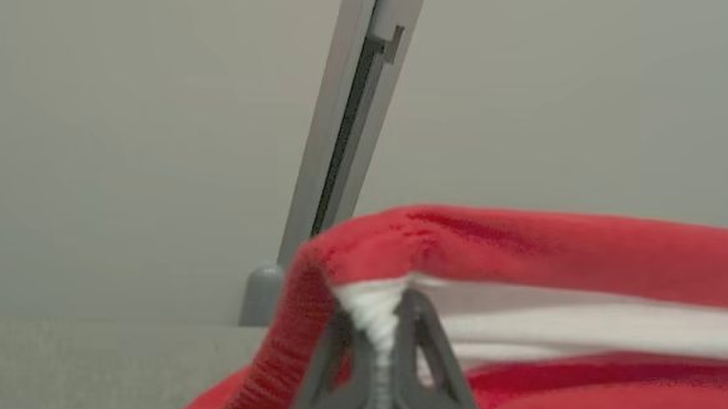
The distance between the camera and the surface at (280, 13) comes out to 20.2 inches.
The distance between the camera and the surface at (120, 39) comes out to 19.3 inches.
The distance between the camera and the surface at (106, 283) comes out to 22.2 inches.
The distance between the camera and the surface at (683, 180) comes out to 27.7 inches.
